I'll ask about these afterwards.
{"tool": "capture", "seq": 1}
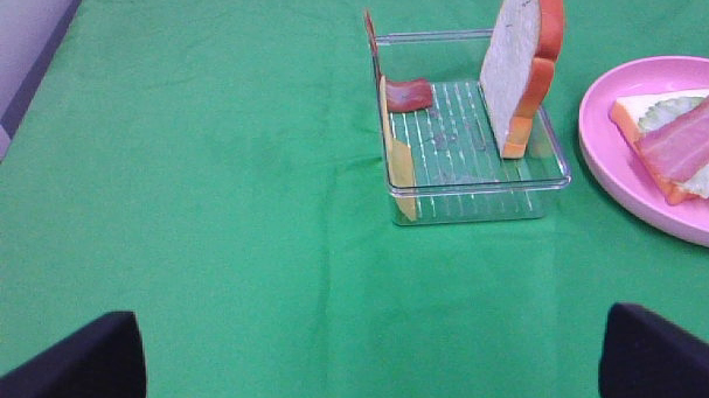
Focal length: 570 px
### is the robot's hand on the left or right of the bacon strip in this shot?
Left

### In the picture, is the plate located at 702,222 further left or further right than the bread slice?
Right

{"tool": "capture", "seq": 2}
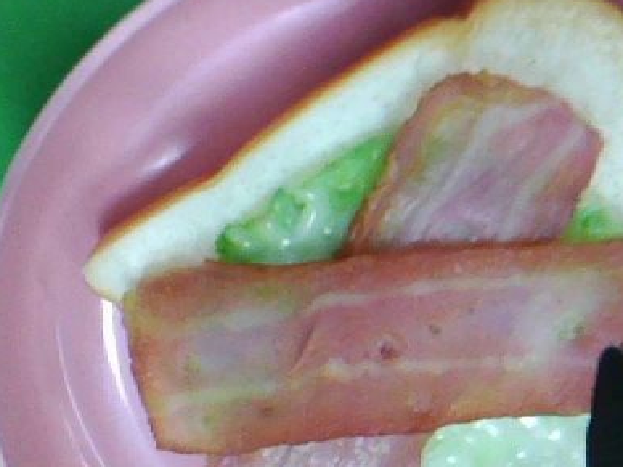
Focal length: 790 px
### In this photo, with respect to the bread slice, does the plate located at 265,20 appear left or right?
Left

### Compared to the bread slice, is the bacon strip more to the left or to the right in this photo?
Left

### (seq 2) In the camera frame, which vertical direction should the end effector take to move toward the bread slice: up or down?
Up

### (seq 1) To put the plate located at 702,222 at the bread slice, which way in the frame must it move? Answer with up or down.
Up

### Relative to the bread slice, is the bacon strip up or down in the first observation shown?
Down

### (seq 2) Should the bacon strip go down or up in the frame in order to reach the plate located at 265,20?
Up

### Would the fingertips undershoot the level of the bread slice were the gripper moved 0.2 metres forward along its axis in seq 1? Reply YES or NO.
YES

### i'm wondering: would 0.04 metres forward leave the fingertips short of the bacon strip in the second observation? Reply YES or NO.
YES

